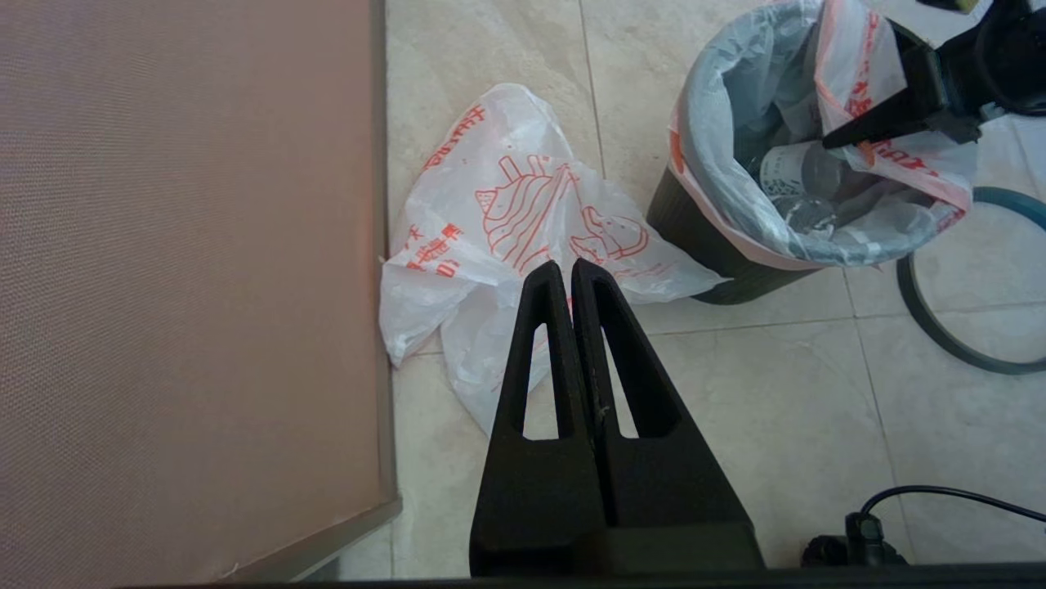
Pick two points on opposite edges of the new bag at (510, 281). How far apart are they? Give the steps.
Physical span ≈ 28.7 cm
Opposite edges: (442, 351), (610, 181)
Apparent span = √((610 − 442)² + (351 − 181)²) = 239 px
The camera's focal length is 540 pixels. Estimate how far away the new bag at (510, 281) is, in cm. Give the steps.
Depth = focal length × physical span / apparent span = 540 × 28.7 / 239 = 64.8 cm
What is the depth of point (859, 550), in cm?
44.1
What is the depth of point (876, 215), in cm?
46.2
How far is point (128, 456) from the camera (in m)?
0.262
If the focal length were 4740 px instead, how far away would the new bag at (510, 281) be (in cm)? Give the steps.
Depth = focal length × physical span / apparent span = 4740 × 28.7 / 239 = 569.2 cm
